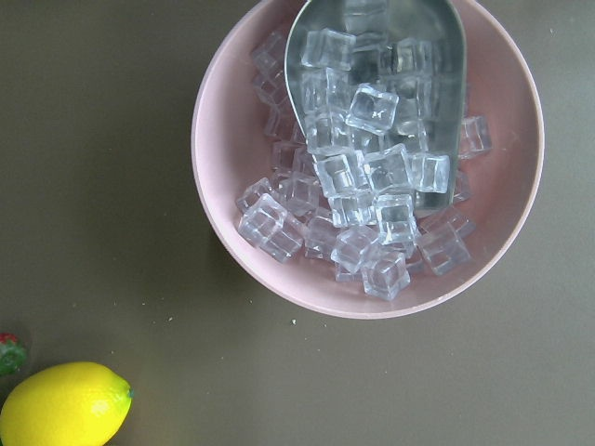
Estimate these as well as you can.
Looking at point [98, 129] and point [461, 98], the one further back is point [98, 129].
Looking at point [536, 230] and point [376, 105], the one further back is point [536, 230].
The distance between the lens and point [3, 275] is 34.7cm.
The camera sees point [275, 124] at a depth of 31.4cm.
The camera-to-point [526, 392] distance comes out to 35.3cm.
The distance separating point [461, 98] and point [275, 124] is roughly 13.1cm.
